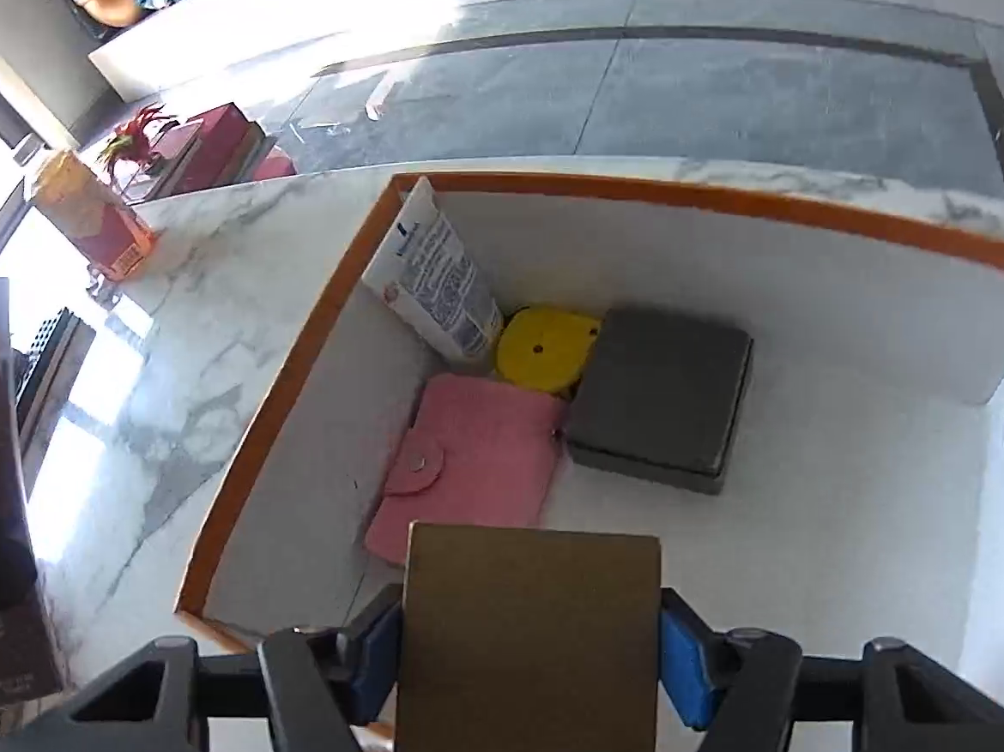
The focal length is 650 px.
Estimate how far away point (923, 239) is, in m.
0.20
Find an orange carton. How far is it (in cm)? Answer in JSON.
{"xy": [93, 216], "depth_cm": 47.3}
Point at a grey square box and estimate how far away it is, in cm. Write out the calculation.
Location: (664, 400)
Endpoints: (581, 376), (738, 413)
Apparent size = √((738 - 581)² + (413 - 376)²) = 161 px
Physical size ≈ 7.5 cm
Distance = focal length × physical size / apparent size = 650 × 7.5 / 161 = 30.3 cm
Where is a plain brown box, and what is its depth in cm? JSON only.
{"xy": [531, 645], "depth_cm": 11.6}
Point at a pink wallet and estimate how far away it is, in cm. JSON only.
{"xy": [467, 465], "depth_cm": 31.5}
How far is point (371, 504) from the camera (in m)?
0.31
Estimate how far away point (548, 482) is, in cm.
31.0
